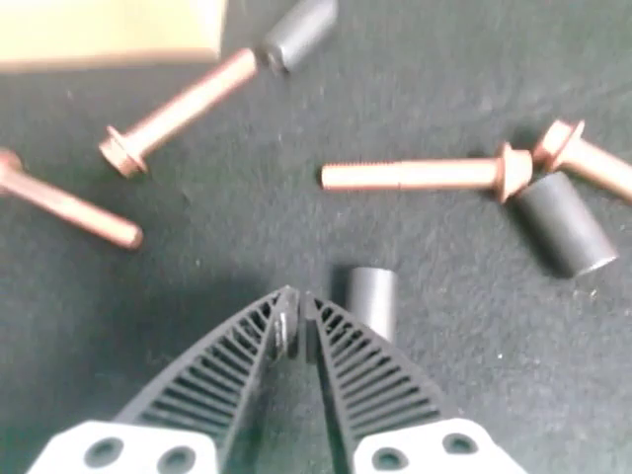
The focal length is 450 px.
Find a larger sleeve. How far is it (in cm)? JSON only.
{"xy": [563, 222], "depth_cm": 15.7}
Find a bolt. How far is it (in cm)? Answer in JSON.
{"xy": [420, 175], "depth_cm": 17.4}
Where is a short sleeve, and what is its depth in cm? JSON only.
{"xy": [372, 301], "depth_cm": 15.1}
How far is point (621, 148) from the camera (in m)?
0.180
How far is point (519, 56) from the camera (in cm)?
19.7
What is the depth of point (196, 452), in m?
0.073
